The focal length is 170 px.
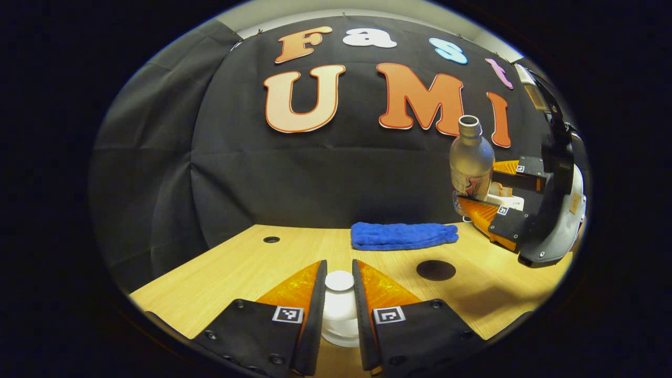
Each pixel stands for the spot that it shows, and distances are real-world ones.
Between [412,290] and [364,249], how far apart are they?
222mm

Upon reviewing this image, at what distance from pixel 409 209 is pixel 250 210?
0.627m

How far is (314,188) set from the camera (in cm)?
60.5

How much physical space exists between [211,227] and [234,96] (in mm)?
634

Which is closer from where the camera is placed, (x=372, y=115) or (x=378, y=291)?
(x=378, y=291)

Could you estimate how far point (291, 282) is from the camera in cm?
10.2

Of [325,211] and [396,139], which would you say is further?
[325,211]

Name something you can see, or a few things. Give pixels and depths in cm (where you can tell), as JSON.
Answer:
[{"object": "folded blue cloth", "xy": [403, 235], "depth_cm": 47.4}, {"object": "white lid", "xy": [339, 281], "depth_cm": 11.0}, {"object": "bottle", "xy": [471, 157]}, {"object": "dark round coaster", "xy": [436, 270], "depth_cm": 29.4}]

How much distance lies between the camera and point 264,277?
29.4cm

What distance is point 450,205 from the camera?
56.3 centimetres

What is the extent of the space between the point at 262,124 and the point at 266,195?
1.022ft

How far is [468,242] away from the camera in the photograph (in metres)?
0.391

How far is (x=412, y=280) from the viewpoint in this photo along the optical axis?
0.274 metres

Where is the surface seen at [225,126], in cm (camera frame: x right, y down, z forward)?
(-44.2, -30.4, 51.3)

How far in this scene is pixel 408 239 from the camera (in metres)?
0.439

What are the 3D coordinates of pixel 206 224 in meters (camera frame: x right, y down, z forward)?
(-0.563, 0.156, 0.559)

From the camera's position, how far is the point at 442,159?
1.688 feet

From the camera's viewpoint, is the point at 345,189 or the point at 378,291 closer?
the point at 378,291
